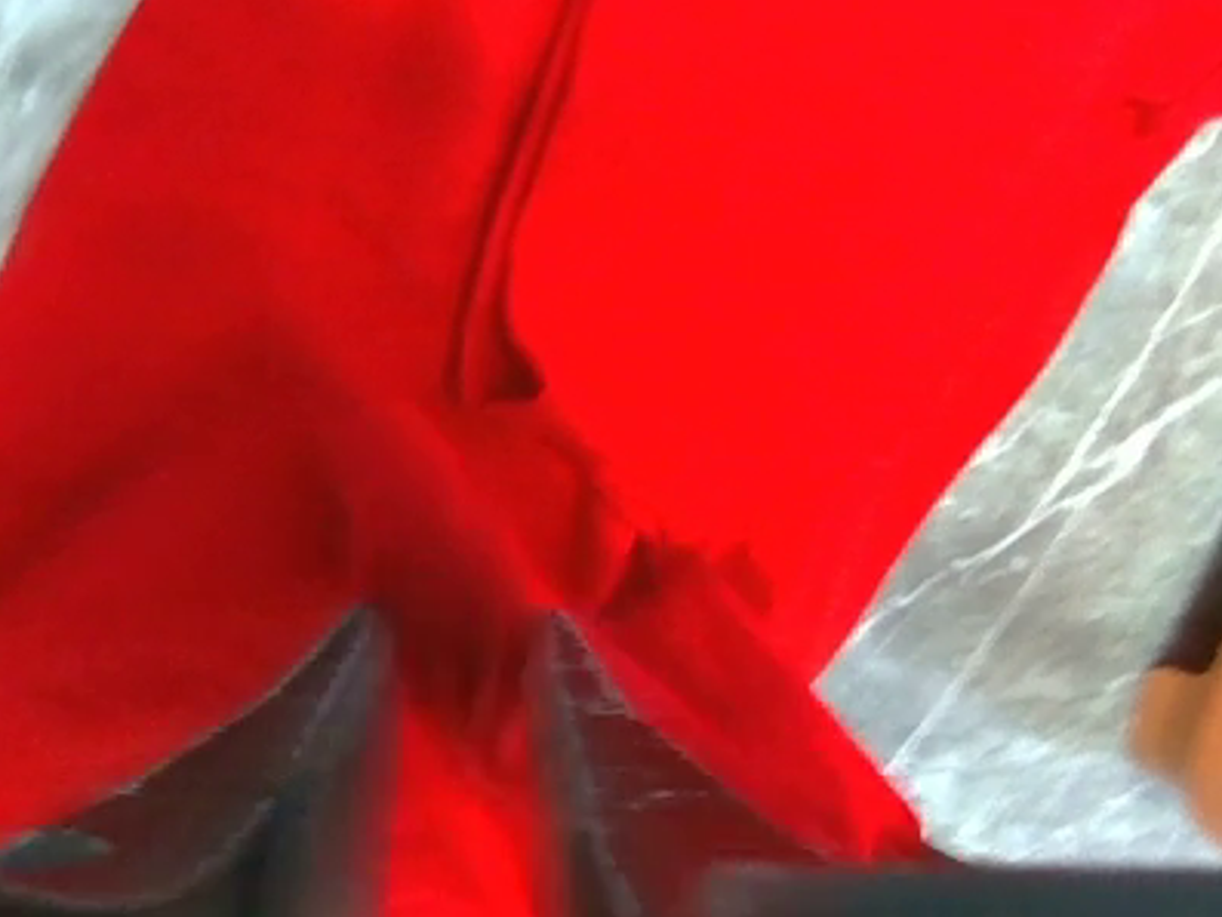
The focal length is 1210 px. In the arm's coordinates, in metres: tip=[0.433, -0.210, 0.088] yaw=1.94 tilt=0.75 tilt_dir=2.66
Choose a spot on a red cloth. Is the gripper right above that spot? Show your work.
Red cloth: at (607, 149)
Where the gripper would land: (257, 466)
Error right in the picture ~ 0.069 m
Error up in the picture ~ 0.045 m
Picture right, in the arm's axes = (cos(yaw), sin(yaw)) = (cos(1.94), sin(1.94)) = (-0.361, 0.933)
Picture up, in the arm's axes = (-sin(yaw), cos(yaw)) = (-0.933, -0.361)
Move = error right * picture right + error up * picture up = 0.069 * (-0.361, 0.933) + 0.045 * (-0.933, -0.361) = (-0.067, 0.048) m
Goal = tip + move = (0.433, -0.210) + (-0.067, 0.048) = (0.366, -0.162) m
Length of the move = sqrt((-0.067)**2 + 0.048**2) = 0.082 m
Lined up (within 0.02 m)? 0.082 >= 0.02, so no
